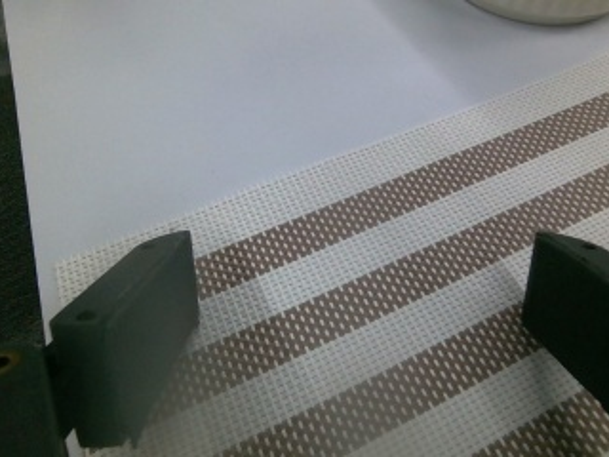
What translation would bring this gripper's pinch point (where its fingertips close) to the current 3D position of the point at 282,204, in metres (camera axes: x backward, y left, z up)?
(-0.006, 0.020, 0.013)

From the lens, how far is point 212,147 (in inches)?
5.12

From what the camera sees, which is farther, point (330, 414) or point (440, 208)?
point (440, 208)

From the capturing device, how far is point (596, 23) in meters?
0.151

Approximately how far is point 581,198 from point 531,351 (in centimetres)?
4.9

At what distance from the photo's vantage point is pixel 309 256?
0.362 ft

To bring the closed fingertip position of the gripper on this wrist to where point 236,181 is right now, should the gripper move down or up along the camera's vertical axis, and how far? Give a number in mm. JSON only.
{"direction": "up", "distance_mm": 20}

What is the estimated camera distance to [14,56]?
154 millimetres

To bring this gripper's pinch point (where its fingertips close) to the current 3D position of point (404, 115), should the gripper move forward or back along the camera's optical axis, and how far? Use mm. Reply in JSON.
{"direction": "forward", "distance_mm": 21}

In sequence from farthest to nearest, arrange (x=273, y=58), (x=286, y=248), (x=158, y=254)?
(x=273, y=58) → (x=286, y=248) → (x=158, y=254)

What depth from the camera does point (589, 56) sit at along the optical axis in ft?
0.467

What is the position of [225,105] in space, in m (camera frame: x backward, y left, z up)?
(-0.138, 0.026, 0.041)

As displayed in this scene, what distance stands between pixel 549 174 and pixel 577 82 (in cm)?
4.3

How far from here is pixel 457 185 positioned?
11.9 centimetres

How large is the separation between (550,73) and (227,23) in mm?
119

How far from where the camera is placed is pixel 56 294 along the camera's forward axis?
109 millimetres

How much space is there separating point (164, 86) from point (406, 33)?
0.090m

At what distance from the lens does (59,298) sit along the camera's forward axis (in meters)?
0.108

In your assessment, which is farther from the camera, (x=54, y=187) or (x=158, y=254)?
(x=54, y=187)

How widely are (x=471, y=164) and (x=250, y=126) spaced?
7.0 cm

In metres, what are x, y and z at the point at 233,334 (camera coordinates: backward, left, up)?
(-0.101, 0.017, -0.026)

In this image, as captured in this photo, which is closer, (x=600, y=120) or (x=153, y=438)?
(x=153, y=438)

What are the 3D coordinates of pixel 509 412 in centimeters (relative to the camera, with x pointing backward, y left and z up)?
(-9.0, -4.6, -4.1)

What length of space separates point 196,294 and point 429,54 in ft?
0.376

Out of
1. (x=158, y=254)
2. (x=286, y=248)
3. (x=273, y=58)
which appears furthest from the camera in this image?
(x=273, y=58)

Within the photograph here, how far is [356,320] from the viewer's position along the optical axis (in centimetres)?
10.1

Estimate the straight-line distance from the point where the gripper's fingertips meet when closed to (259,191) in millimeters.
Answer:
33
